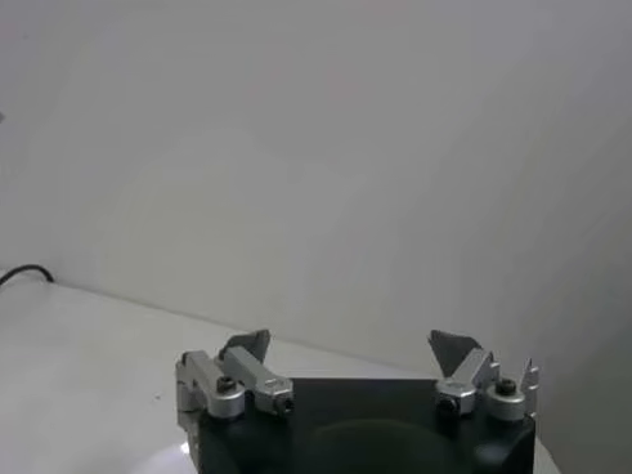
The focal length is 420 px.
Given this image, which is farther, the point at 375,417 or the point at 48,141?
the point at 48,141

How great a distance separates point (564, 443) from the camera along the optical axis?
0.512 meters

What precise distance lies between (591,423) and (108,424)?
538mm

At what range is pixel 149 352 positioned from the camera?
0.465 metres

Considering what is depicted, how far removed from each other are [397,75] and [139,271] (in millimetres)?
423

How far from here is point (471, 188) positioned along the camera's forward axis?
0.496 m

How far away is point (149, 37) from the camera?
55.7 cm

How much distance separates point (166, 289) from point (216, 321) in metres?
0.082

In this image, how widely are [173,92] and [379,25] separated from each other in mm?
276

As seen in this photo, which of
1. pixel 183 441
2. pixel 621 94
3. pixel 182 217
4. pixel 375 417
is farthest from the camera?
pixel 182 217

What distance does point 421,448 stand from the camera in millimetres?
126

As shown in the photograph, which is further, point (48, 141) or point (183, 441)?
point (48, 141)

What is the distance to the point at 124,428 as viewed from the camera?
340 mm

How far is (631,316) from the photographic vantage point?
0.481 meters

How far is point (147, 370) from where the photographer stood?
43.0 cm

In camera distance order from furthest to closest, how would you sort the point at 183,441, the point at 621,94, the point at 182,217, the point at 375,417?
the point at 182,217
the point at 621,94
the point at 183,441
the point at 375,417

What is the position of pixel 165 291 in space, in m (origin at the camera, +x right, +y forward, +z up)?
(-0.205, 0.582, -0.075)

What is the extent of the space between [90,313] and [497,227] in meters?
0.509

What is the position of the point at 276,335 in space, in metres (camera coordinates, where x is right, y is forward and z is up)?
(-0.052, 0.560, -0.130)

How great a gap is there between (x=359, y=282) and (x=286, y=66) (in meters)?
0.285

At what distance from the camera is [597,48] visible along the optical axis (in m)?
0.456

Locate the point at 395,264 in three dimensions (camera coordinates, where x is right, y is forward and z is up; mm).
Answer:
(100, 522, -34)

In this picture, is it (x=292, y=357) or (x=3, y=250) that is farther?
(x=3, y=250)
